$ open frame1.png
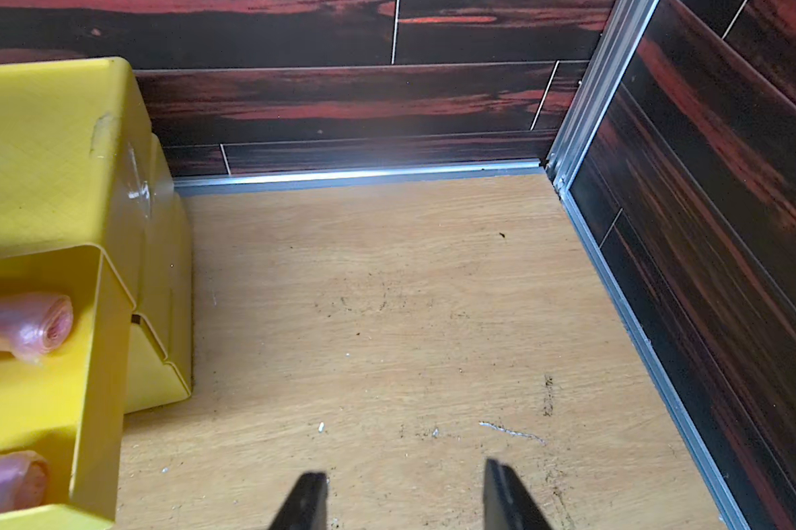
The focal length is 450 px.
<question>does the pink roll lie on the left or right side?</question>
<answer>Left.</answer>
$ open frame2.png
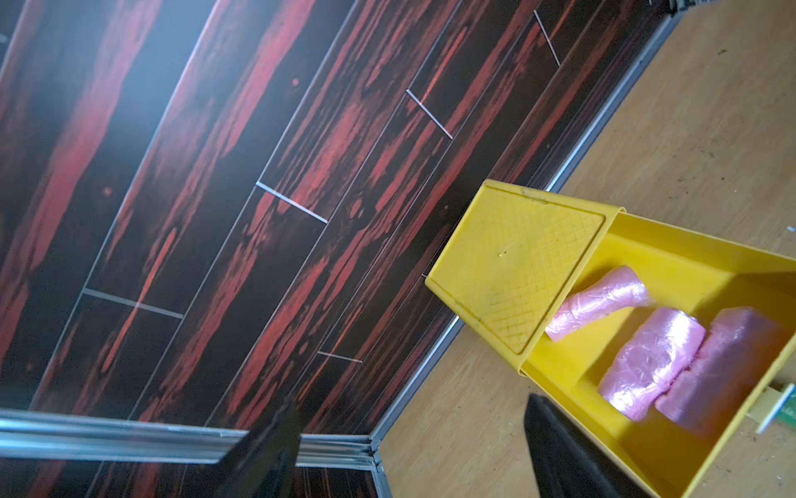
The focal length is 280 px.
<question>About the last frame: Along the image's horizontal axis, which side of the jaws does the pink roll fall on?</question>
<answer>Right.</answer>
